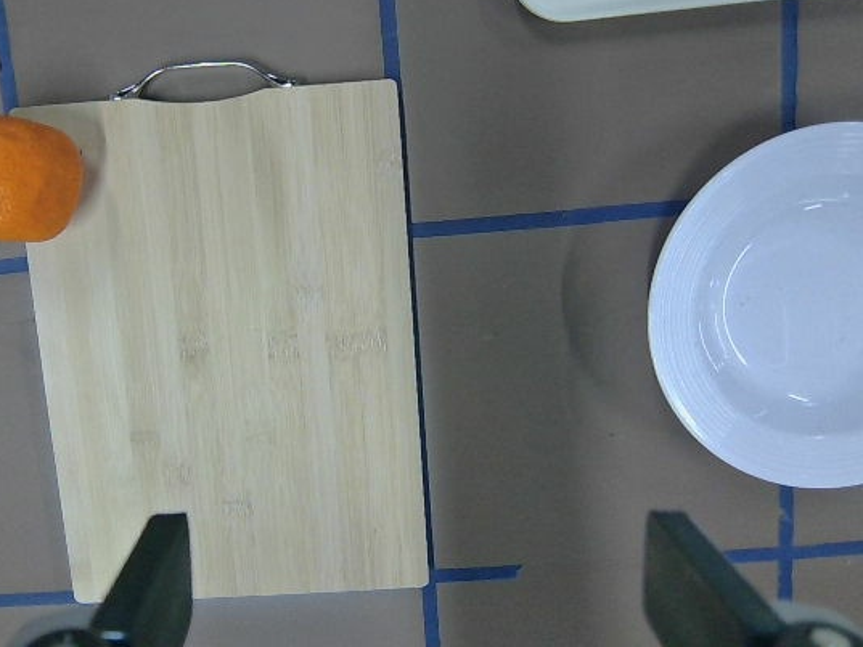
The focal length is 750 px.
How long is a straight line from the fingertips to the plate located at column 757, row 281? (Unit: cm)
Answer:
Looks like 39.5 cm.
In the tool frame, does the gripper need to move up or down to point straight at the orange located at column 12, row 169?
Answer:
The gripper should go up.
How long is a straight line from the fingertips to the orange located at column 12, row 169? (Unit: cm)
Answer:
Looks like 32.5 cm.
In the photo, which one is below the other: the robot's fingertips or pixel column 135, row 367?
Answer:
The robot's fingertips appear below pixel column 135, row 367 in the photo.
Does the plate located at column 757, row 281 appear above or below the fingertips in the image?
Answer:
The plate located at column 757, row 281 appears above the fingertips in the image.
